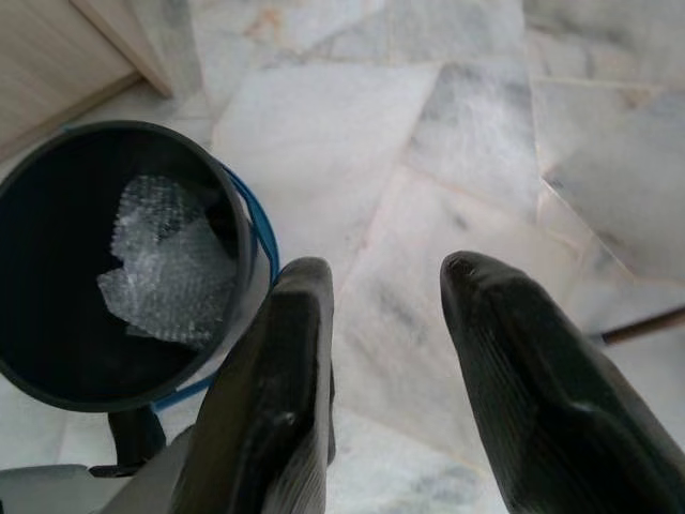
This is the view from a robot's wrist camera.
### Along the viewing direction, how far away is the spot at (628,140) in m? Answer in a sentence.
The depth is 0.693m.

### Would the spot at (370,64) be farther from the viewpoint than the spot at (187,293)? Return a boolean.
true

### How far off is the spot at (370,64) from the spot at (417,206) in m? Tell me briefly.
Roughly 0.266m in a straight line.

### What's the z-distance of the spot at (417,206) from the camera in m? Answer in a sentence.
The camera is 0.697m from the spot at (417,206).

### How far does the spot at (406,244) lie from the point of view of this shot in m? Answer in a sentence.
I'd say 0.687m.

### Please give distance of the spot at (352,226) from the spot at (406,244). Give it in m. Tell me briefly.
approx 0.090m

